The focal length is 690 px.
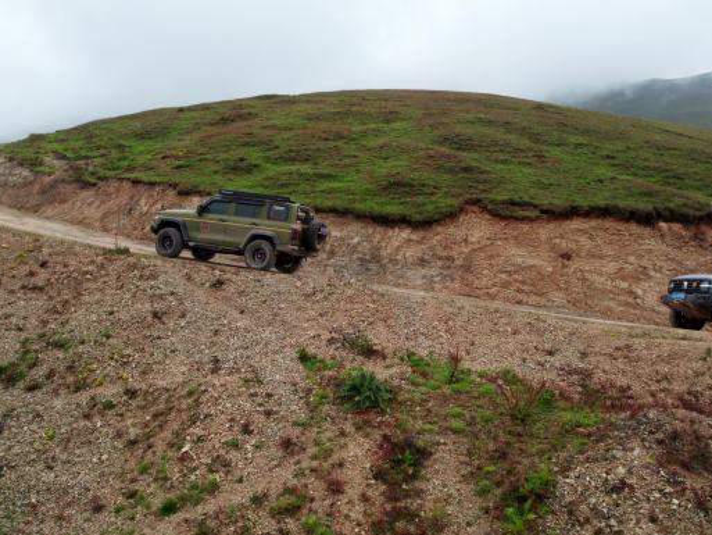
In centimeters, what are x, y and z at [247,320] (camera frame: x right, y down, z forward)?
(-250, 122, 1583)

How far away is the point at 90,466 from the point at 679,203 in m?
26.4

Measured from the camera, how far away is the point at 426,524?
974 centimetres

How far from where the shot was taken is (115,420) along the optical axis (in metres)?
13.2

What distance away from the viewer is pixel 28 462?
1251 centimetres

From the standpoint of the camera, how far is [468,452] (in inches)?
432

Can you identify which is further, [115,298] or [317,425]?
[115,298]

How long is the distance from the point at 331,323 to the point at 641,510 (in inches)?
319

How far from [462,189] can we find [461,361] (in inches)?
693

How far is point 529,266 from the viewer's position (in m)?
25.7

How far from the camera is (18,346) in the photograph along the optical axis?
16.0m

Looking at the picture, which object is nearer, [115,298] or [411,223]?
[115,298]

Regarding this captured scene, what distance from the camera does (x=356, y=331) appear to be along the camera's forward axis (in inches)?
600

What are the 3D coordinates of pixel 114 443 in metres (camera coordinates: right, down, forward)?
(-4.45, 3.25, 12.60)

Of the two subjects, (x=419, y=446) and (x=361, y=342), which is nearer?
(x=419, y=446)

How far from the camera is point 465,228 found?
27976 millimetres

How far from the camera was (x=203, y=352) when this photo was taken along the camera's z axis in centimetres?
1465

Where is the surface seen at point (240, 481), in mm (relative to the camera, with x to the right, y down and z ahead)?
(-1830, 3395, 10874)

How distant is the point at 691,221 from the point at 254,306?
20.8m

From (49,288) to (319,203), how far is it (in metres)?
13.7

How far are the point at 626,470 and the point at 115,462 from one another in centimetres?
848

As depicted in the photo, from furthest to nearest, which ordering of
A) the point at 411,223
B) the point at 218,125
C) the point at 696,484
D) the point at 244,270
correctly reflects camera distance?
the point at 218,125 → the point at 411,223 → the point at 244,270 → the point at 696,484

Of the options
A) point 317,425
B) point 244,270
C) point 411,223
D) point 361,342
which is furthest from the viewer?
point 411,223
